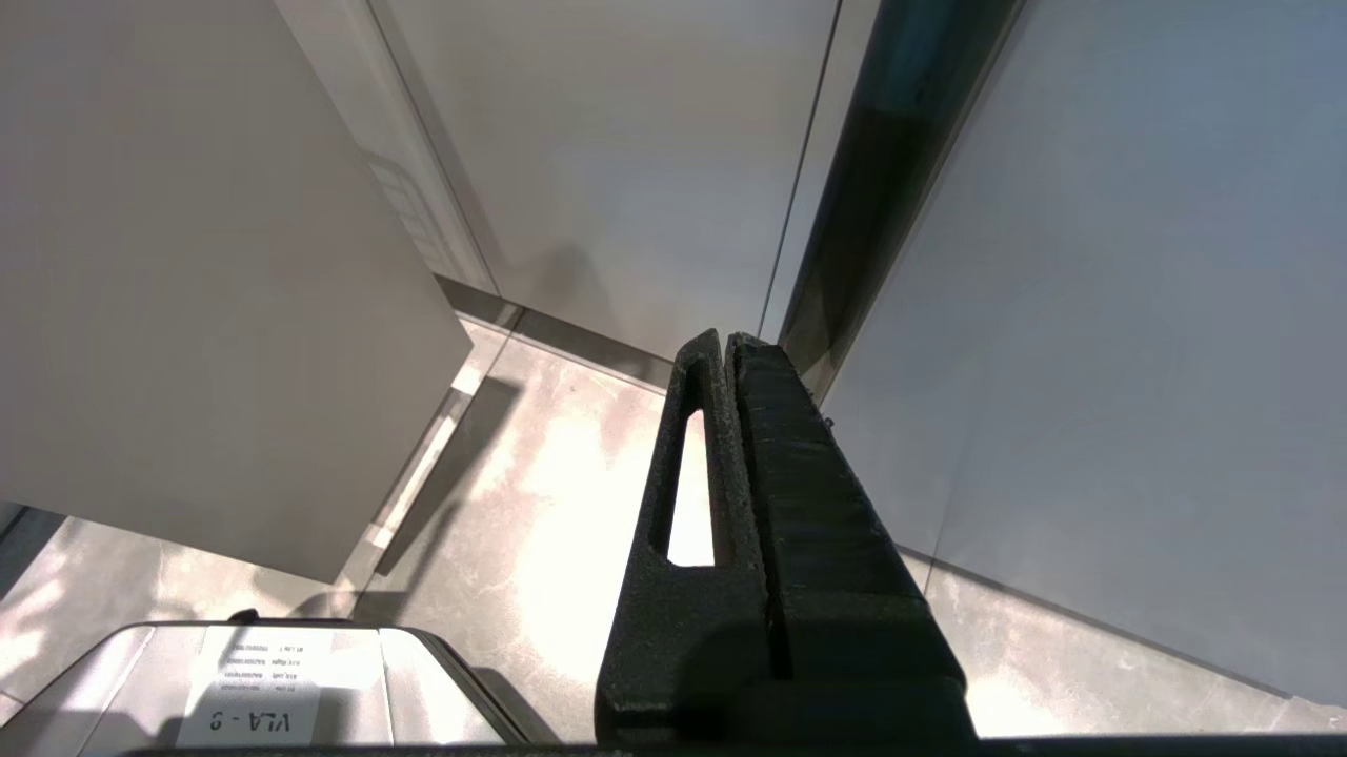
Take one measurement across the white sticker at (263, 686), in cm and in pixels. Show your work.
Actual size ≈ 9.8 cm
Opposite edges: (192, 685), (321, 688)
Size in pixels = √((321 - 192)² + (688 - 685)²) = 129 px
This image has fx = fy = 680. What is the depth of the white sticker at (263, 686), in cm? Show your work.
Depth = focal length · actual size / size in pixels = 680 · 9.8 / 129 = 51.7 cm
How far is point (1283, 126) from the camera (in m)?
0.224
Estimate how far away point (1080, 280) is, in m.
0.317
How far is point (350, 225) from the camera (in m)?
0.517
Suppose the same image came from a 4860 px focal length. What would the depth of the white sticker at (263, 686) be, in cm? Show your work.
Depth = focal length · actual size / size in pixels = 4860 · 9.8 / 129 = 369.2 cm
